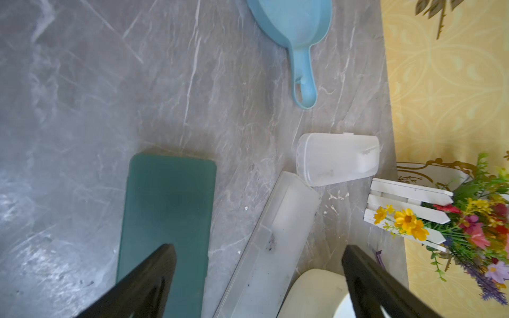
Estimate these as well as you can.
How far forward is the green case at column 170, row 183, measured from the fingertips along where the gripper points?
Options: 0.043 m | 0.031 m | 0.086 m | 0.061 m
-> 0.061 m
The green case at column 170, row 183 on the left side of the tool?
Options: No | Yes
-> Yes
